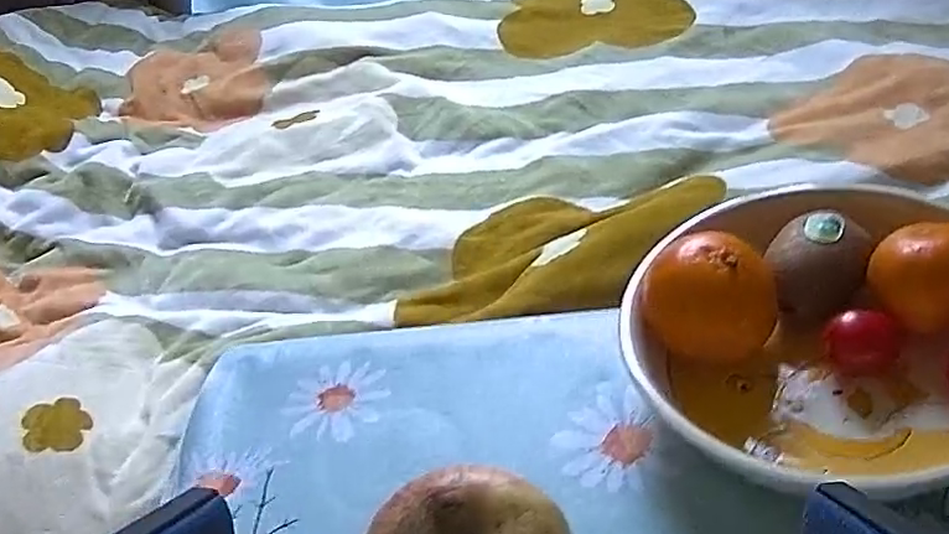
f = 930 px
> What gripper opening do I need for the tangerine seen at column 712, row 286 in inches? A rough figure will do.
About 2 inches.
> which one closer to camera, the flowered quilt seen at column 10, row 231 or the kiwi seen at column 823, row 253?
The kiwi is closest.
